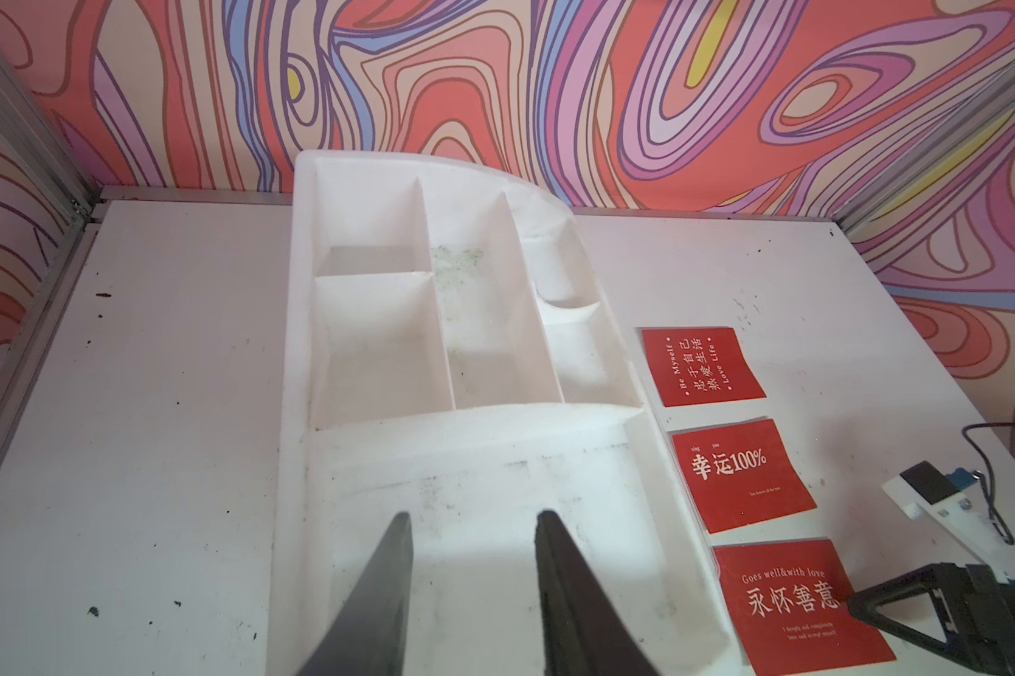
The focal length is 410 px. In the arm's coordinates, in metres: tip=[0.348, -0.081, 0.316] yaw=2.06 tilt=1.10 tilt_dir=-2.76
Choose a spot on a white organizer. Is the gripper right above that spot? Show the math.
White organizer: pixel (474, 279)
Where the gripper would land: (428, 572)
Offset right in the image ≈ 0.018 m
Offset up in the image ≈ 0.143 m
Image right, in the arm's axes = (cos(yaw), sin(yaw)) = (cos(2.06), sin(2.06)) = (-0.470, 0.883)
Image up, in the arm's axes = (-sin(yaw), cos(yaw)) = (-0.883, -0.470)
Move = offset right * image right + offset up * image up = 0.018 * (-0.470, 0.883) + 0.143 * (-0.883, -0.470) = (-0.135, -0.051) m
New position = tip + move = (0.348, -0.081) + (-0.135, -0.051) = (0.213, -0.132) m
Length of the move = sqrt((-0.135)^2 + (-0.051)^2) = 0.144 m
Lined up (within 0.02 m)? 0.144 >= 0.02, so no
